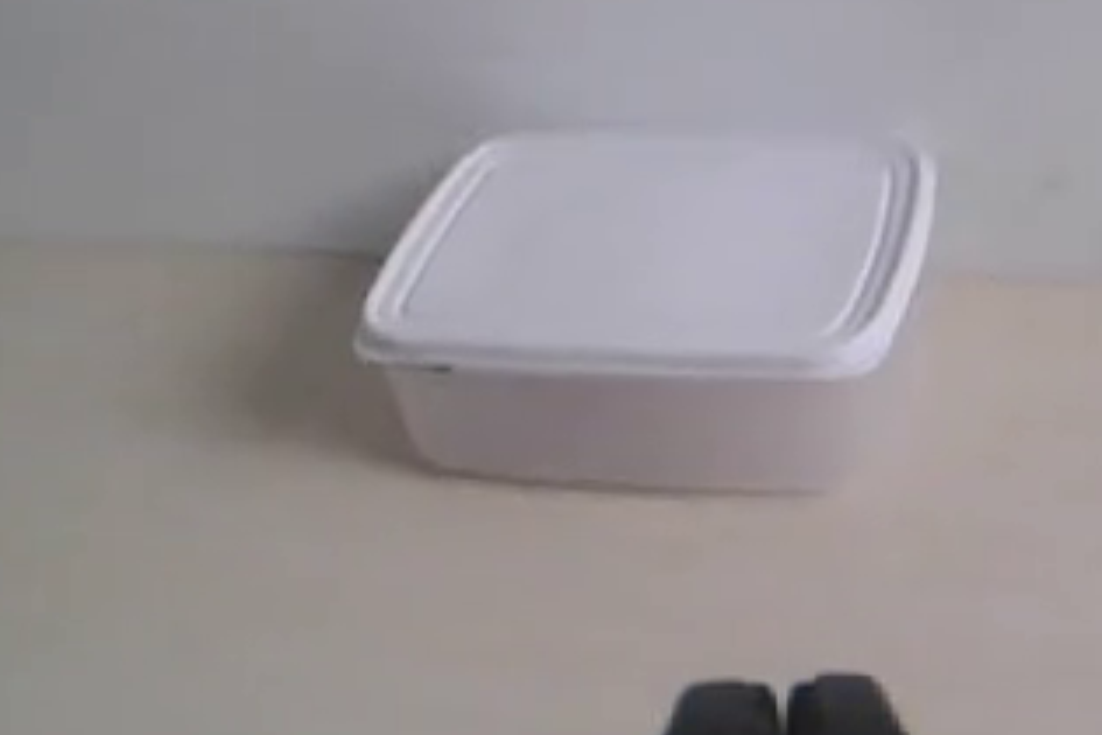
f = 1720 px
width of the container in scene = 19.0 cm.
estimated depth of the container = 57.2 cm.
